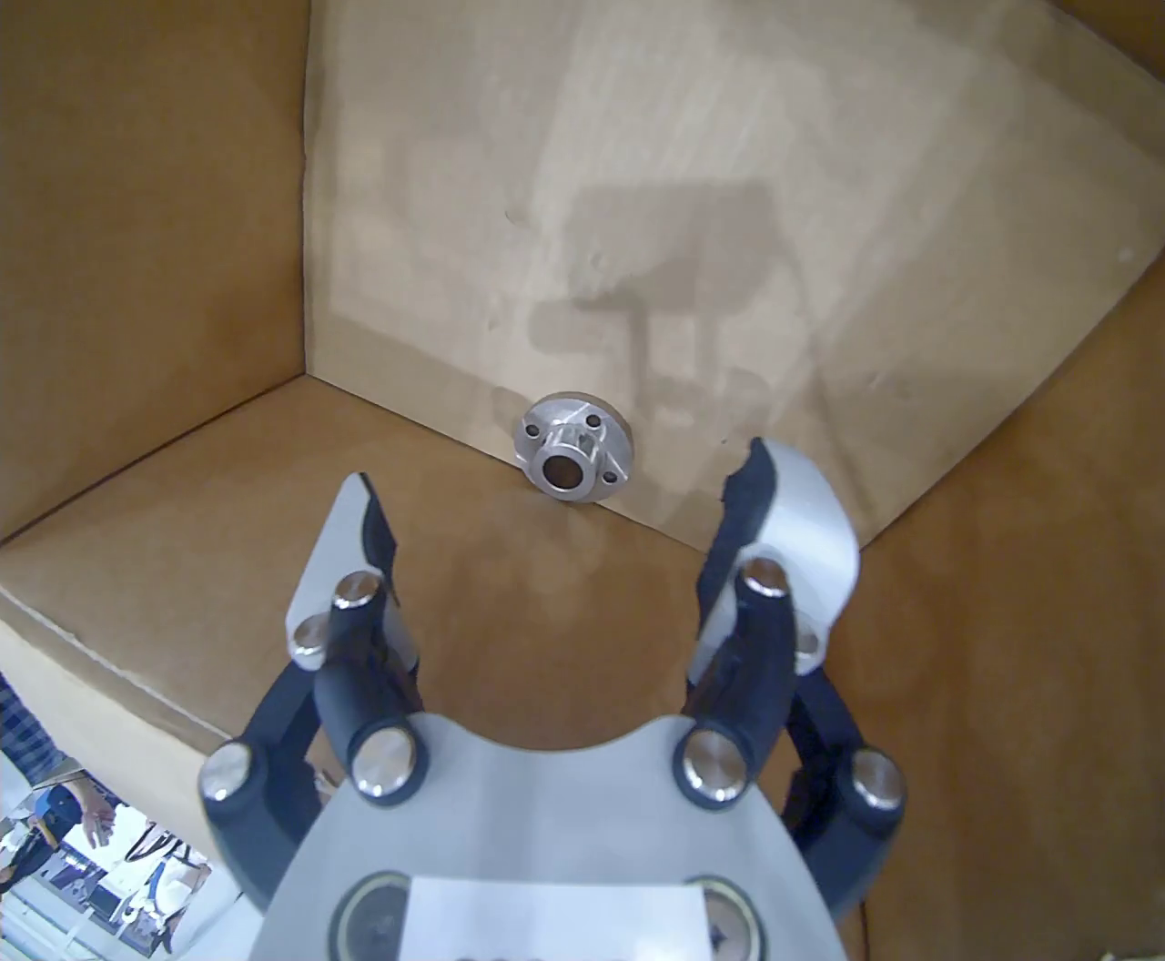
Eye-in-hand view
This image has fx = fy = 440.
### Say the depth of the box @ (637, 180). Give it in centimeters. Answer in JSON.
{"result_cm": 14.3}

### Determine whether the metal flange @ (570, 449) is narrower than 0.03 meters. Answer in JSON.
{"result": false}

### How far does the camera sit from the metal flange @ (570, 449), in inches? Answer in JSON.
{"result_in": 7.5}

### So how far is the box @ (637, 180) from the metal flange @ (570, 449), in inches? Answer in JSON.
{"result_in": 4.1}

